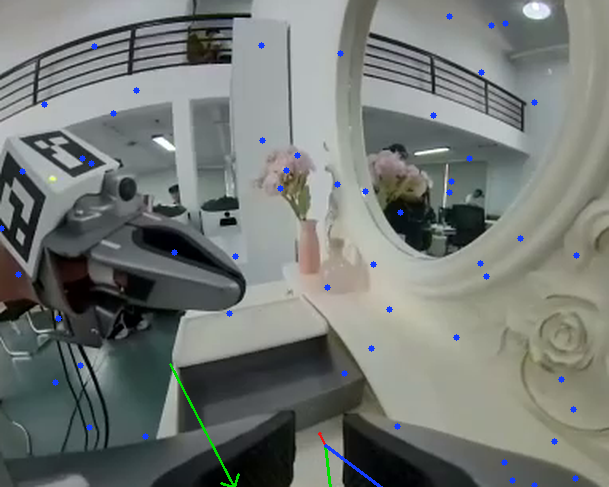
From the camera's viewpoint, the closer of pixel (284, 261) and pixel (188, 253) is pixel (188, 253).
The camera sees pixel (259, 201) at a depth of 1.093 metres.
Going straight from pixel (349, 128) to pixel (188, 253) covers 0.468 metres.
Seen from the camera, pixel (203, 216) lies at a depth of 2.338 metres.
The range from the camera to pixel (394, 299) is 0.383 metres.
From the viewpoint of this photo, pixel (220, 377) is 0.318 metres away.
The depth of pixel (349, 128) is 0.526 metres.
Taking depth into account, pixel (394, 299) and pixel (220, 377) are 0.309 metres apart.
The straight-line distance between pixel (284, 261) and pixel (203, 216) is 1.515 metres.
